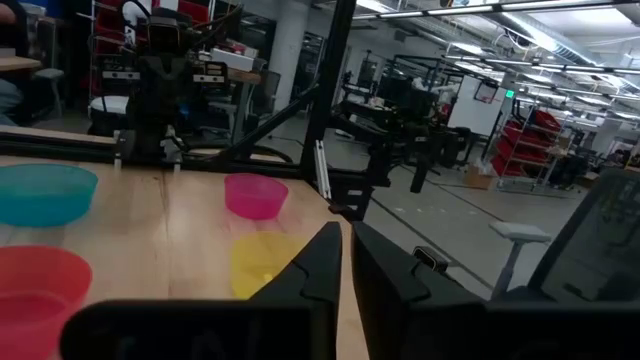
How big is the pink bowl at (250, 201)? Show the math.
Real size ≈ 10.8 cm
Edges: (225, 197), (286, 197)
Size in the image = 286 - 225 = 61 px
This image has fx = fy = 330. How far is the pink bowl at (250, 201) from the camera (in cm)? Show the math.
Distance = focal length * real size / size in the image = 330 * 10.8 / 61 = 58.4 cm
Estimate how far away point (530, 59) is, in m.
4.897
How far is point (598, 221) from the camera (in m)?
0.849
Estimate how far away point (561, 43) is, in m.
4.677
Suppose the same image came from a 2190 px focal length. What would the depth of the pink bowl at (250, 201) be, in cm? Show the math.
Distance = focal length * real size / size in the image = 2190 * 10.8 / 61 = 387.7 cm
